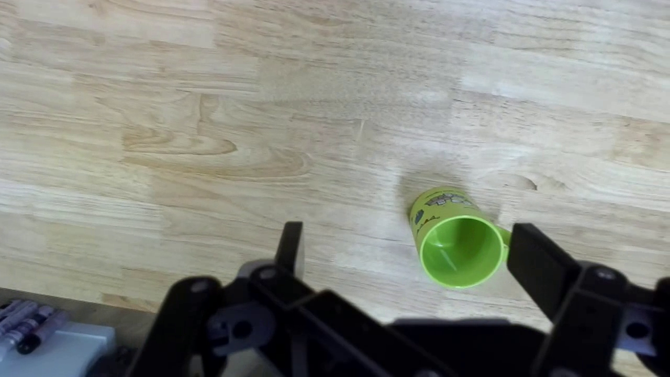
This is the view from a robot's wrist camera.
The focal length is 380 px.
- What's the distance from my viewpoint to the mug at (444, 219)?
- That's 389 mm.
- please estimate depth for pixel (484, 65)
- Looks like 428 mm.
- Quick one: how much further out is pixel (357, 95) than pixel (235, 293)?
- It's 332 mm farther away.
